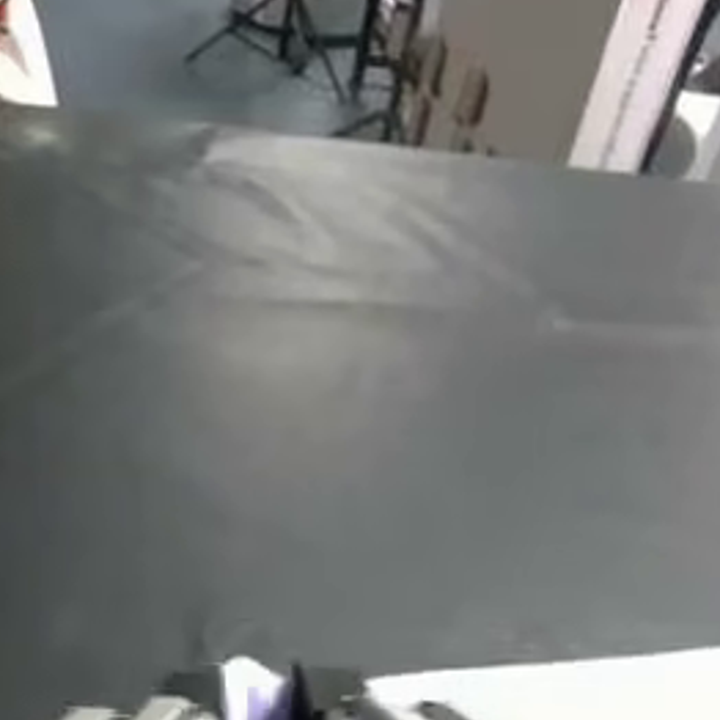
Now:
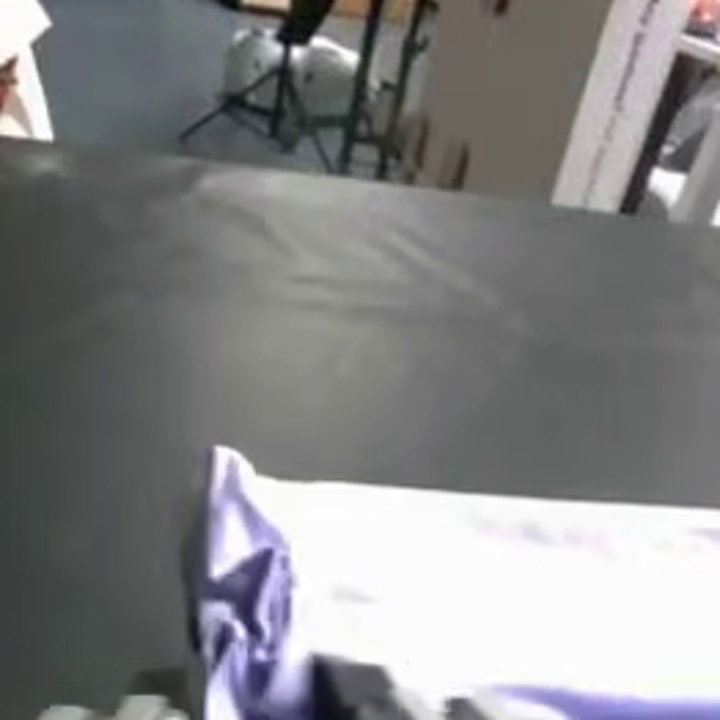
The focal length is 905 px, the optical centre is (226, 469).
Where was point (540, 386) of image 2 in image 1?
[572, 390]
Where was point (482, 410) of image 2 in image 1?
[510, 423]
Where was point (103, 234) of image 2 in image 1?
[100, 217]
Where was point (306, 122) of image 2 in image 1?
[316, 41]
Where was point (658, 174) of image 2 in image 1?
[688, 98]
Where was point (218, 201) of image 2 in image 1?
[229, 176]
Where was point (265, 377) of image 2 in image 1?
[276, 389]
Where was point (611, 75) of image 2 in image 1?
[643, 1]
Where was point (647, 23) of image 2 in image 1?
out of view
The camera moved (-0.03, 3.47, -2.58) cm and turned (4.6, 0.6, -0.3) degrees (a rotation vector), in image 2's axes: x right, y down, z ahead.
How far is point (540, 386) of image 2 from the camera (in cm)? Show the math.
In image 1: (572, 390)
Lens distortion: small
Without the rotation = (572, 390) rotated by (-4.6, -0.6, 0.3) degrees = (560, 465)
Shift in y = 465 - 386 = 79 px
Pixels from centre = 465 - 469 = -4 px
Depth = (focal length * move down - pixels from centre * move ahead) / shift = (905 * 3.47 - (-4) * (-2.58)) / 79 = (3140.35 - 10.32) / 79 = 3130.03 / 79 = 39.6 cm
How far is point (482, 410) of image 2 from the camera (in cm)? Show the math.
In image 1: (510, 423)
Lens distortion: small
Without the rotation = (510, 423) rotated by (-4.6, -0.6, 0.3) degrees = (499, 497)
Shift in y = 497 - 410 = 87 px
Pixels from centre = 497 - 469 = 28 px
Depth = (focal length * move down - pixels from centre * move ahead) / shift = (905 * 3.47 - 28 * (-2.58)) / 87 = (3140.35 - (-72.24)) / 87 = 3212.59 / 87 = 36.9 cm
